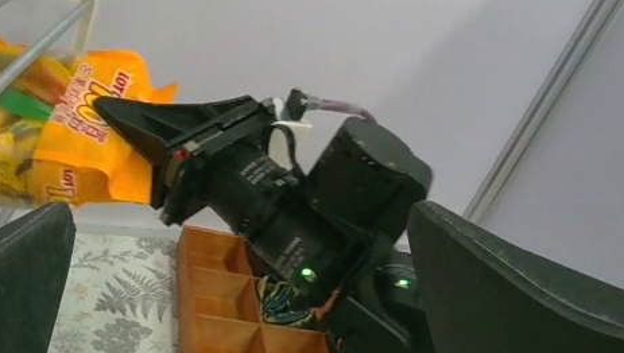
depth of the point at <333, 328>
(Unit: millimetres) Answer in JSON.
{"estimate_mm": 376}
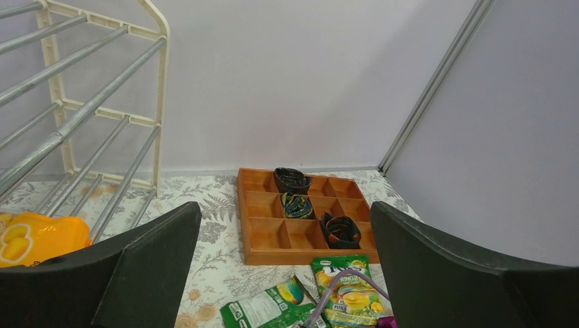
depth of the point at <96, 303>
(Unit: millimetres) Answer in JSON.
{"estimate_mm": 68}
